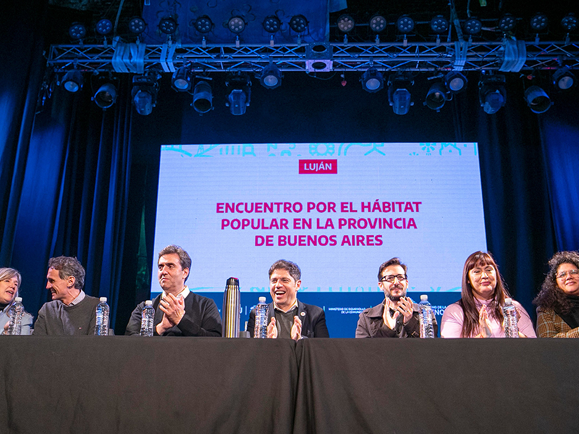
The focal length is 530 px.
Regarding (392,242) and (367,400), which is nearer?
(367,400)

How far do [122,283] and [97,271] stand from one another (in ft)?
0.78

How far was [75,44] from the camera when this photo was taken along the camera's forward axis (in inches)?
178

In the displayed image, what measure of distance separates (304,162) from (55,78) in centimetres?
236

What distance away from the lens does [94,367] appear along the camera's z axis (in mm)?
1465

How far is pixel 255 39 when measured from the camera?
439cm

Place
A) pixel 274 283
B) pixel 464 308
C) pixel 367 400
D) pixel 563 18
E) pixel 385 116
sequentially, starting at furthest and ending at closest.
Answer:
1. pixel 385 116
2. pixel 563 18
3. pixel 274 283
4. pixel 464 308
5. pixel 367 400

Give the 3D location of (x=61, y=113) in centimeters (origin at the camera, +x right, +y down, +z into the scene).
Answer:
(-206, -94, 473)

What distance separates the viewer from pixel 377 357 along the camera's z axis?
4.79ft

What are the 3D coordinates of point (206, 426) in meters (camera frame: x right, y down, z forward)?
(-0.22, 0.56, 1.41)

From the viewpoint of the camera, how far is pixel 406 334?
2236 mm

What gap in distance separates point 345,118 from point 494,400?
3920 mm

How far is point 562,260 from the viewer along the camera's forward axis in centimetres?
265

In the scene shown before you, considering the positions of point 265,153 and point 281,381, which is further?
point 265,153

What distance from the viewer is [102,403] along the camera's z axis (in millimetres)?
1435

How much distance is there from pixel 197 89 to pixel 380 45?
1.62 metres

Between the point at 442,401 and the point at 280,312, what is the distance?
1535 millimetres

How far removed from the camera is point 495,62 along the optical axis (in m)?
4.55

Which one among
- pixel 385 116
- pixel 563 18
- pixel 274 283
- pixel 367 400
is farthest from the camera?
pixel 385 116

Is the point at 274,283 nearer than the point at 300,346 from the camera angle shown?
No

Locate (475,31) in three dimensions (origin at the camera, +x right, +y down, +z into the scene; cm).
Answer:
(150, -150, 427)

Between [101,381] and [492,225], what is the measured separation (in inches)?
159

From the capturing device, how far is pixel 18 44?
143 inches
